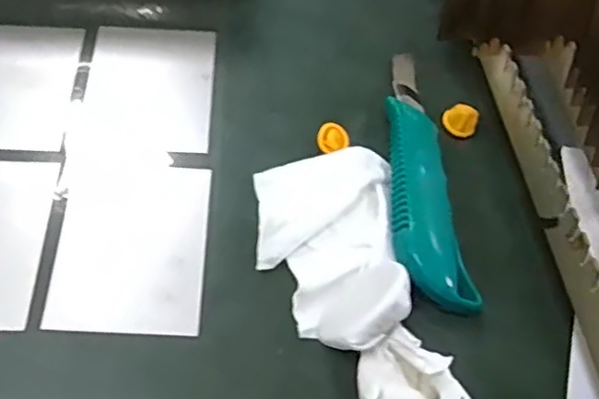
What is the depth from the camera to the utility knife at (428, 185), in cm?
35.8
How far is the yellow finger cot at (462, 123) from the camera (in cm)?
38.6
